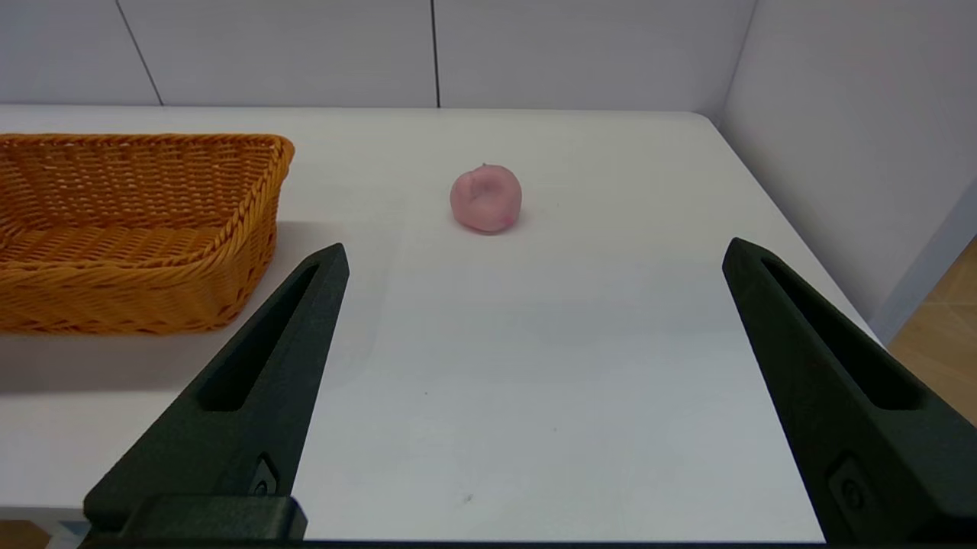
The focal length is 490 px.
Give me the width of the peach, please. 6.7 centimeters
